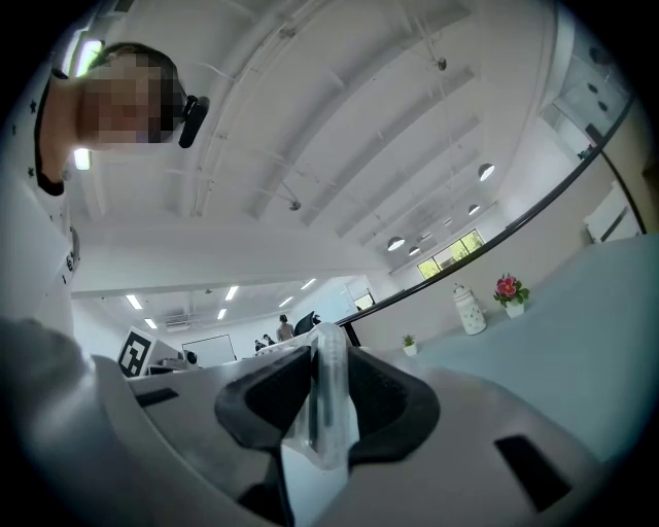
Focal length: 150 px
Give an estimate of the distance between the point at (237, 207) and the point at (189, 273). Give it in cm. around 146.0 cm
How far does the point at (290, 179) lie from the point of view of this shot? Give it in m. around 2.630 m
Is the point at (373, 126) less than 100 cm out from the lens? no
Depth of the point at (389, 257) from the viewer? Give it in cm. around 647.3 cm
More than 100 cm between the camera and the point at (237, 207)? yes
